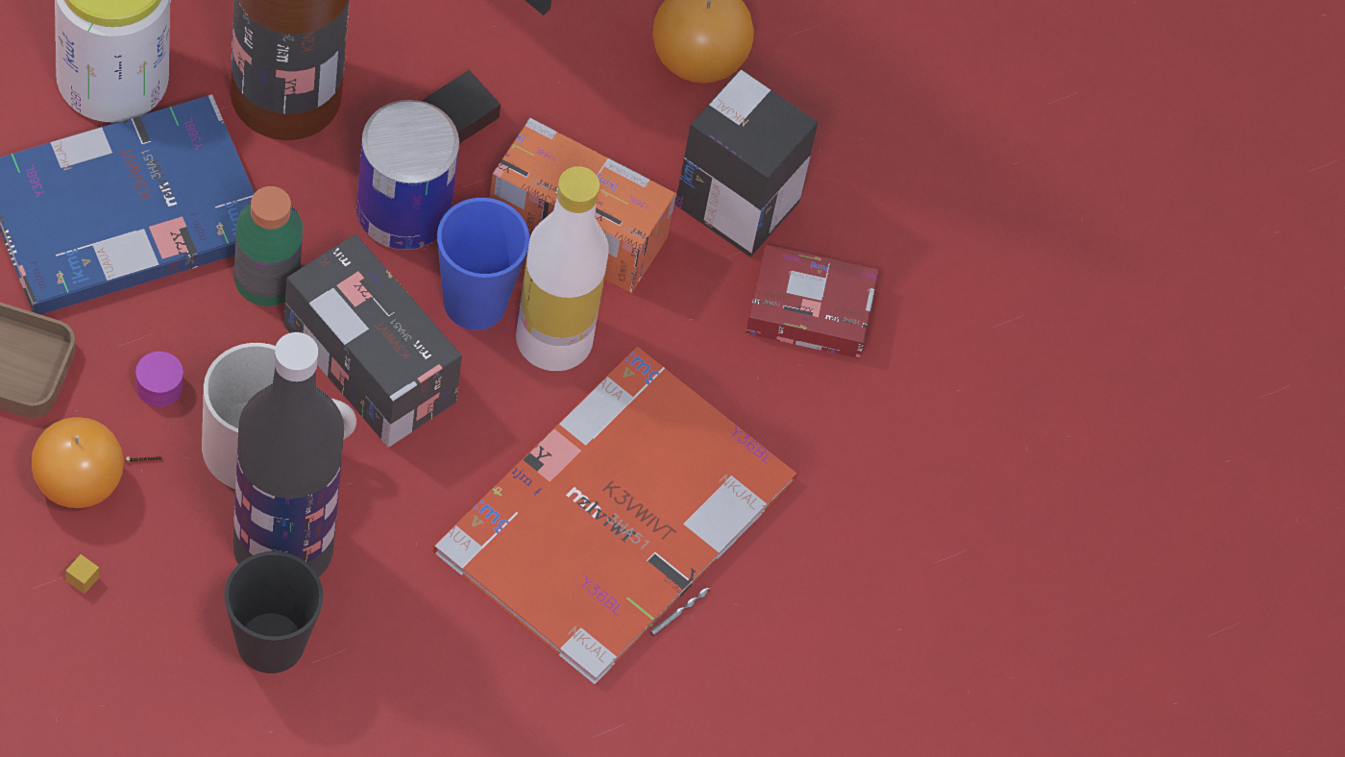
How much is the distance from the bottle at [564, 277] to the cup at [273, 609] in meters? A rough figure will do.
0.3

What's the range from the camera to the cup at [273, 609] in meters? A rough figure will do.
3.7

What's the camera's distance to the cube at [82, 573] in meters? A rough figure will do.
3.7

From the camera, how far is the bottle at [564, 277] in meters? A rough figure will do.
3.7

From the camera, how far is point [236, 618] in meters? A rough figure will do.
3.7

